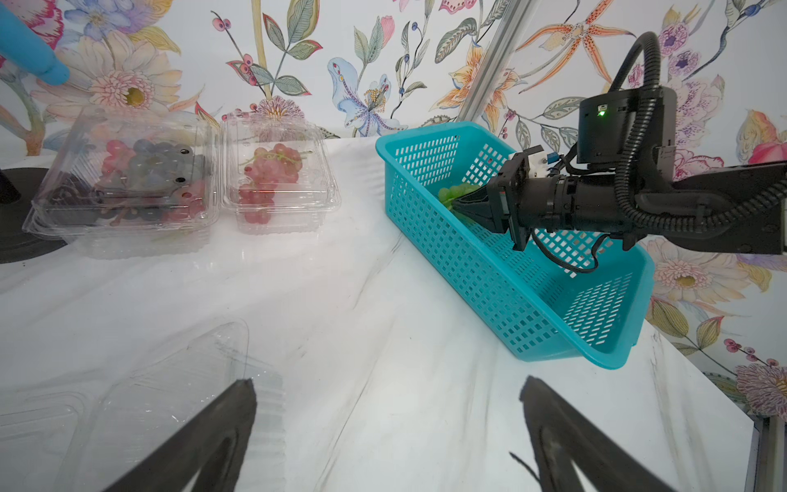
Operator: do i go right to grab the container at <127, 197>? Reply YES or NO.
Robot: NO
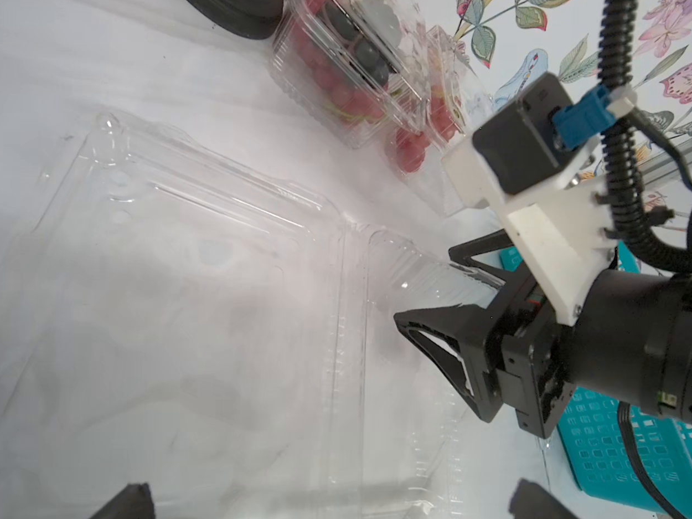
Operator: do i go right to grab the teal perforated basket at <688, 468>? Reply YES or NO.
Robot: YES
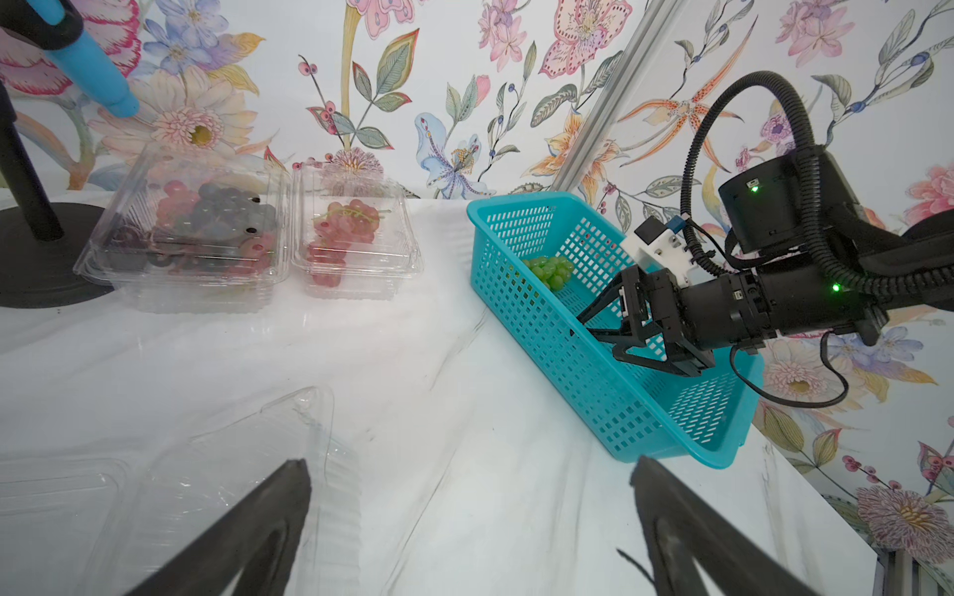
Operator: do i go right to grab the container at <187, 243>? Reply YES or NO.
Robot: NO
